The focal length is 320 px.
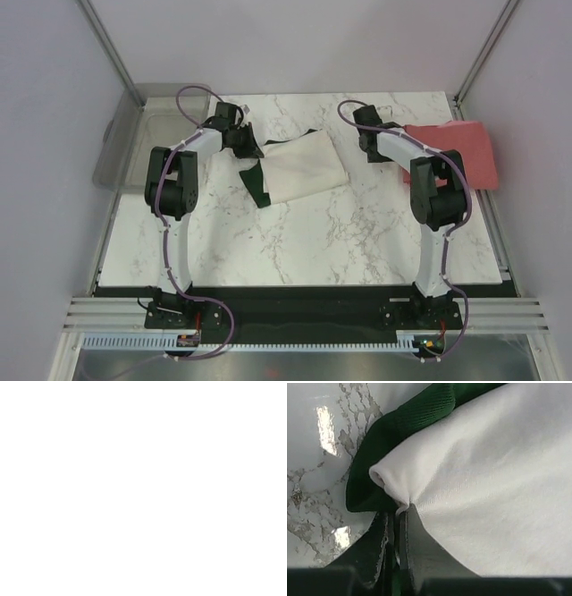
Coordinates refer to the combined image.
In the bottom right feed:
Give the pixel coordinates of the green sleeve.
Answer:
[438, 404]

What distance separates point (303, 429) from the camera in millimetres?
117

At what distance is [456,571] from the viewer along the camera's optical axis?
0.08 metres

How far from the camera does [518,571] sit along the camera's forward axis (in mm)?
207

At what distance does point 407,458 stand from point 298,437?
0.04m

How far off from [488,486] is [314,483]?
85 mm

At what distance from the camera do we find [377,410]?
0.13 m

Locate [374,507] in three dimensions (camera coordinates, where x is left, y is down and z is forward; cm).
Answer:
(2.4, 0.8, 14.1)

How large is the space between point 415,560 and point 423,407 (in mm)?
76

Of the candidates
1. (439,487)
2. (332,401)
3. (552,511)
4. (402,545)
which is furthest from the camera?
(552,511)

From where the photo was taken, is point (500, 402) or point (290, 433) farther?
point (500, 402)

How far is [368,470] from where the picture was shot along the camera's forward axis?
0.14 m

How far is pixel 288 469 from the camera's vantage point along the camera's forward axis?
0.392 ft

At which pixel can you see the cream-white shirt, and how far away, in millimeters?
(528, 477), 180 millimeters

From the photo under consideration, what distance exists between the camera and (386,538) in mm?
100

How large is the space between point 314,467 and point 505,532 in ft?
0.37

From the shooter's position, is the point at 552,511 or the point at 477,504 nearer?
the point at 477,504

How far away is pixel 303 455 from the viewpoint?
4.76 inches

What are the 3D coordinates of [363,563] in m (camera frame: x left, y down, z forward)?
(0.016, 0.018, 0.081)
